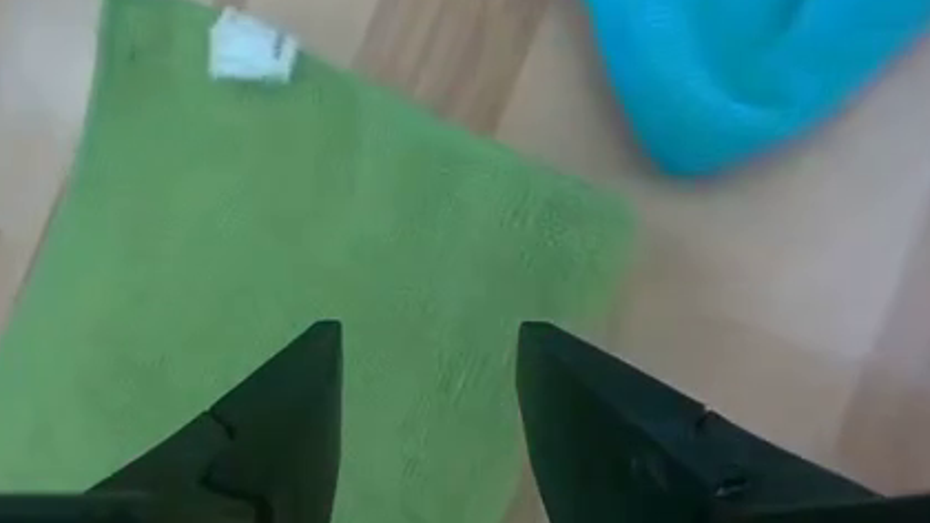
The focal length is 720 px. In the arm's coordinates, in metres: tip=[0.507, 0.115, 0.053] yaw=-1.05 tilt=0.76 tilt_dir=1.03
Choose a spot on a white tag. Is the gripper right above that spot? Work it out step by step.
White tag: at (251, 47)
Going straight down, the gripper lands at: (521, 375)
Error right in the picture ≈ -0.055 m
Error up in the picture ≈ 0.079 m
Picture right, in the arm's axes = (cos(yaw), sin(yaw)) = (cos(-1.05), sin(-1.05)) = (0.498, -0.867)
Picture up, in the arm's axes = (-sin(yaw), cos(yaw)) = (0.867, 0.498)
Move = error right × picture right + error up × picture up = -0.055 × (0.498, -0.867) + 0.079 × (0.867, 0.498) = (0.041, 0.087) m
Target = tip + move = (0.507, 0.115) + (0.041, 0.087) = (0.548, 0.202) m
Length of the move = √(0.041² + 0.087²) = 0.096 m
Lined up (within 0.02 m)? 0.096 ≥ 0.02, so no
